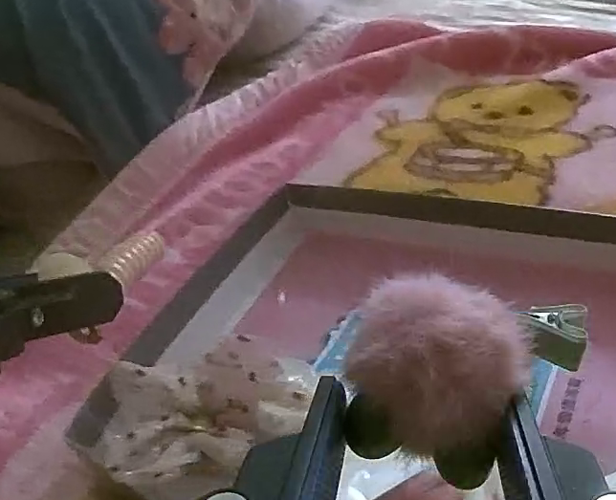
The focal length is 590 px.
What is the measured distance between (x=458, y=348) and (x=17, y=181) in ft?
1.89

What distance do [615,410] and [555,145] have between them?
25.2 centimetres

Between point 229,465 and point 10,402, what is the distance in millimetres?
202

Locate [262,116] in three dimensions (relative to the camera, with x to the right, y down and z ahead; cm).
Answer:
(-4.6, -12.9, 56.2)

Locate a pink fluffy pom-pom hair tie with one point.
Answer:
(435, 370)

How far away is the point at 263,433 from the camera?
0.26m

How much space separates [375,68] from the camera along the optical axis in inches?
22.88

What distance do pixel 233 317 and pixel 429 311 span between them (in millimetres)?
263

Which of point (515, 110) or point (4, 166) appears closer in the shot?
point (515, 110)

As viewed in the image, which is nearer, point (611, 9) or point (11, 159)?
point (11, 159)

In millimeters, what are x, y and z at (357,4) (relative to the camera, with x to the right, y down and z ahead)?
(70, -406, 911)

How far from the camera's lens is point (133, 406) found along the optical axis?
0.28m

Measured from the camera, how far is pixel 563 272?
308 millimetres

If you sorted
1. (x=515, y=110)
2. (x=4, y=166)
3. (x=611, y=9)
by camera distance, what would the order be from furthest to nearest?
(x=611, y=9), (x=4, y=166), (x=515, y=110)

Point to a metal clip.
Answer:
[555, 332]

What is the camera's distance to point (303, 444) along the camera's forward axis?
0.312ft

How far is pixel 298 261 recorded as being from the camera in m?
0.39

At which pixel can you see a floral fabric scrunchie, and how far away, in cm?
[175,418], 26.7 cm

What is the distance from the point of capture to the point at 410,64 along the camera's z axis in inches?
22.69

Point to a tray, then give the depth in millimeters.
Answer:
(521, 212), 316 millimeters

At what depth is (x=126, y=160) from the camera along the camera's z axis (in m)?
0.51
